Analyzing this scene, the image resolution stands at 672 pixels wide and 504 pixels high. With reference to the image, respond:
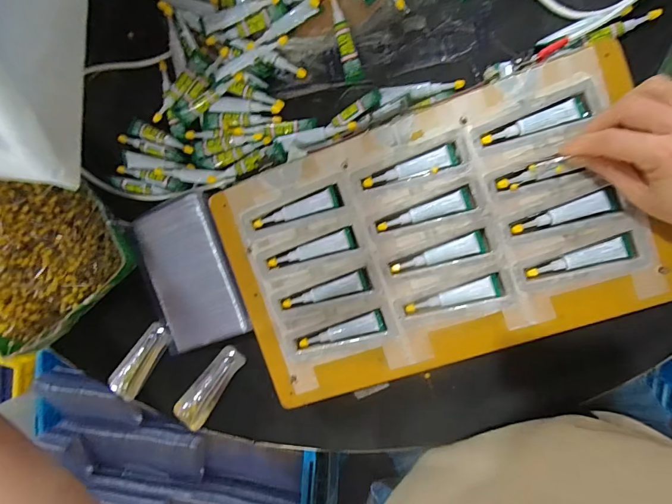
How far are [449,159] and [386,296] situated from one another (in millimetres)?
138

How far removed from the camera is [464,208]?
331 mm

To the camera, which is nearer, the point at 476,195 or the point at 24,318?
the point at 476,195

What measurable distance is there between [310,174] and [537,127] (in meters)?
0.206

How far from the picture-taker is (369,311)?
35.0 cm

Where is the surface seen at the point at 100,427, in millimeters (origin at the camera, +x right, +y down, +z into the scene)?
(-417, 312, 645)

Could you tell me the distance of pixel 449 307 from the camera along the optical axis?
339 mm

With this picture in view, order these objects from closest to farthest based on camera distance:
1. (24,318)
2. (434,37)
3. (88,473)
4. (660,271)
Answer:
1. (660,271)
2. (434,37)
3. (24,318)
4. (88,473)

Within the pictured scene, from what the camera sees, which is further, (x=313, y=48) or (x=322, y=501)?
(x=322, y=501)

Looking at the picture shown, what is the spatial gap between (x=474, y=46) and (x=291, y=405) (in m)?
0.398

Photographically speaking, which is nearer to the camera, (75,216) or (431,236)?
(431,236)

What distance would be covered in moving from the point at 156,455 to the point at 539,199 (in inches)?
28.86

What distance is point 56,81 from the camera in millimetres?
243

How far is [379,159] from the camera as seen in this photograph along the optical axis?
33.6 centimetres

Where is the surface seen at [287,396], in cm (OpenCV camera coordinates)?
(-4.9, 14.6, 36.6)

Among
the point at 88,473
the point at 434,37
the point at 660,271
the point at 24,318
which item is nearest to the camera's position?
the point at 660,271

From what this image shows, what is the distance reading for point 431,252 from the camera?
0.336 metres

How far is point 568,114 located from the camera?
1.026 feet

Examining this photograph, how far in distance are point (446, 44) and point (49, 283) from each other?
0.493m

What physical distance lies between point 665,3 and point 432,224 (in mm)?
280

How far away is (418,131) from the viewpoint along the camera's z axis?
0.329 m

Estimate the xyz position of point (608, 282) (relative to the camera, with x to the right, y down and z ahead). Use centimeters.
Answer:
(23.6, 2.6, 31.5)

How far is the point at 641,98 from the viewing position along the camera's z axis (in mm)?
258
